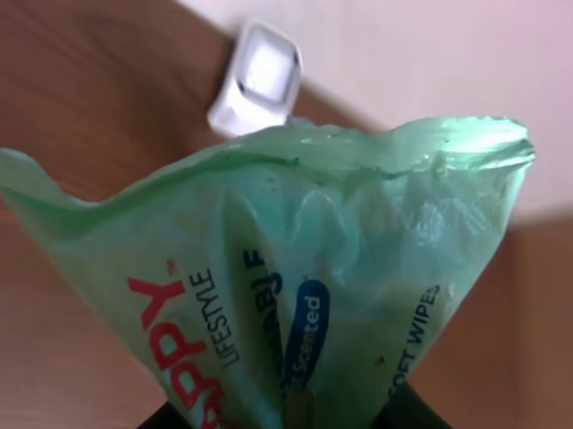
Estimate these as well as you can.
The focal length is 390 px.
I want to know how far the spot at pixel 114,285 is from the spot at pixel 338,58.
[a] 58 centimetres [b] 103 centimetres
=> a
Compared with the spot at pixel 124,114, is the spot at pixel 114,285 farther from the camera?
[a] Yes [b] No
=> b
Give me the range from the camera to the spot at pixel 338,58.
[a] 127 centimetres [b] 58 centimetres
=> b
The spot at pixel 529,120 vs the spot at pixel 414,24, which is nearer the lens?
[a] the spot at pixel 414,24 [b] the spot at pixel 529,120
=> a
Which is at a greater distance from the camera, the spot at pixel 230,299 or the spot at pixel 301,44?
[a] the spot at pixel 301,44 [b] the spot at pixel 230,299
=> a
What's the straight distance from the spot at pixel 230,299 over to the spot at pixel 124,114?
[a] 28 centimetres [b] 42 centimetres
=> b
